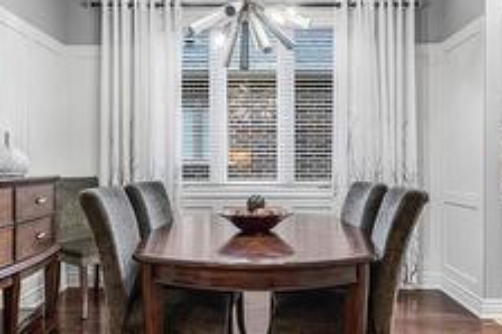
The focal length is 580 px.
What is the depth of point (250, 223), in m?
2.736
